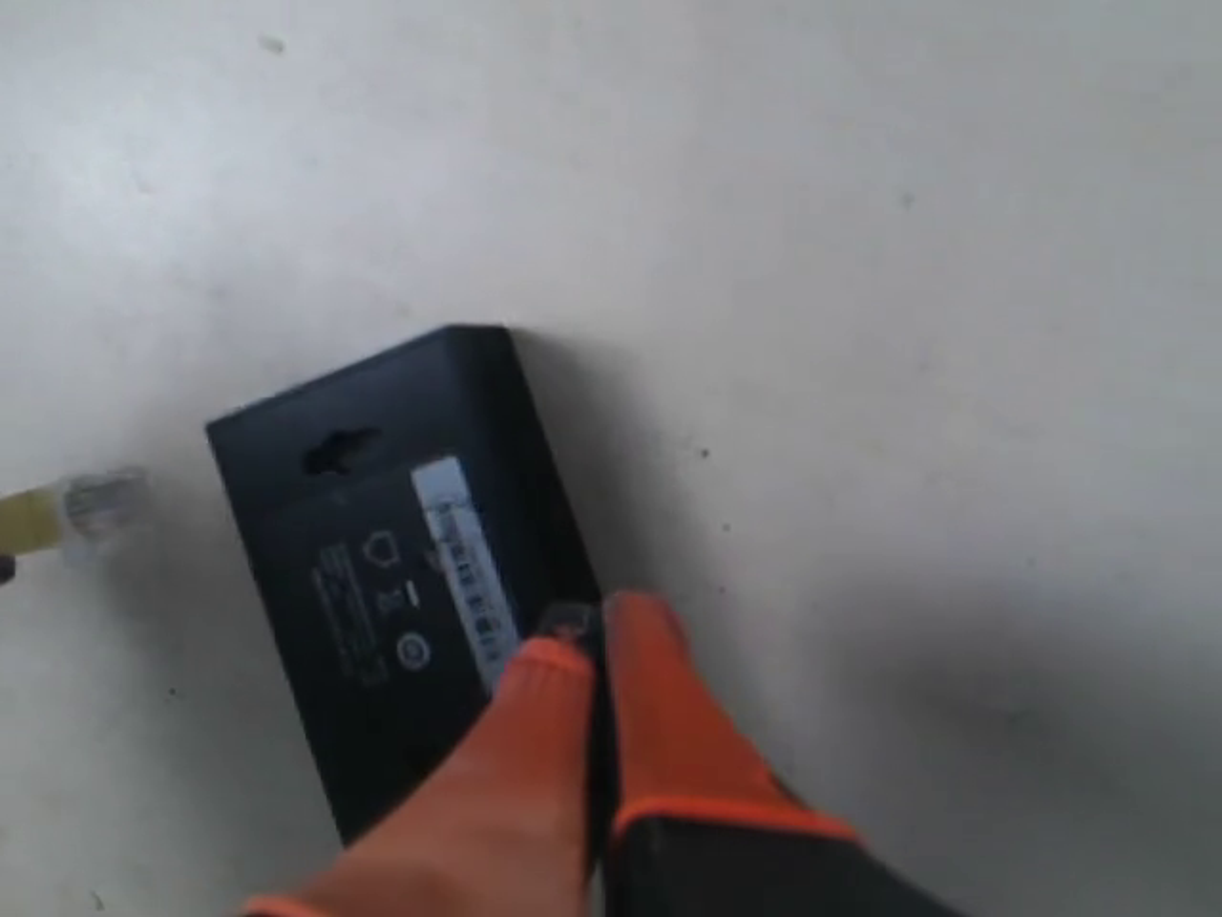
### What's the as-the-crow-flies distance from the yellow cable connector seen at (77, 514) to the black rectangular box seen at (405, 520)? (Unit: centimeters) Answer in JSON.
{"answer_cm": 9.4}

